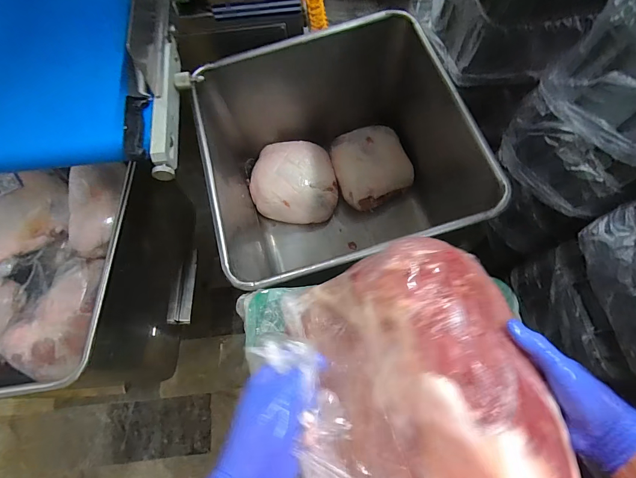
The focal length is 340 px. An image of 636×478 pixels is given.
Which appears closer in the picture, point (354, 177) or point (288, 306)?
point (288, 306)

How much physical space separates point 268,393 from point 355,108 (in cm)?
109.8

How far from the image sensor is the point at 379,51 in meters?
1.056

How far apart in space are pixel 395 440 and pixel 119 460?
4.215ft

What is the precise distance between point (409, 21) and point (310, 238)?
0.743m

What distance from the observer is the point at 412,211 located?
129.1 cm

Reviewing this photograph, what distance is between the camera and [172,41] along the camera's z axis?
680 mm

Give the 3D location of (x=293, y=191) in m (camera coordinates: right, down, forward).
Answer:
(-0.087, -0.165, 1.200)

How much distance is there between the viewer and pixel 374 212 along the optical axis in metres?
1.327

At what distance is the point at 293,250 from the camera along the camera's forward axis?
1.277m

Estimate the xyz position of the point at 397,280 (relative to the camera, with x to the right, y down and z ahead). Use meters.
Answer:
(0.088, 0.046, 0.382)

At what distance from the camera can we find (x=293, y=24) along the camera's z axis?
1.001m

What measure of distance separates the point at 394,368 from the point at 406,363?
0.017m

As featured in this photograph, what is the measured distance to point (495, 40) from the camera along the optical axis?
0.934 meters

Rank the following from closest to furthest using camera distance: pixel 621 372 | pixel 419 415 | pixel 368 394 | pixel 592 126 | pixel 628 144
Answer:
pixel 419 415 < pixel 368 394 < pixel 628 144 < pixel 592 126 < pixel 621 372

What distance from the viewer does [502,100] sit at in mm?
1191

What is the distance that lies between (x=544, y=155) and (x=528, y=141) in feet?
0.175

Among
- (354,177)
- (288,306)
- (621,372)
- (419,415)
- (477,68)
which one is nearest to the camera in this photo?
(419,415)

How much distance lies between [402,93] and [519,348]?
3.190ft

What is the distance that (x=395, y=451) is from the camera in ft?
1.148

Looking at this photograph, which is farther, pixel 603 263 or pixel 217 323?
pixel 217 323

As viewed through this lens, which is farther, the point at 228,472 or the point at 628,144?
the point at 628,144

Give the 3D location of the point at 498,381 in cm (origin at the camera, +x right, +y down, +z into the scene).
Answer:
(16.5, 13.0, 31.4)
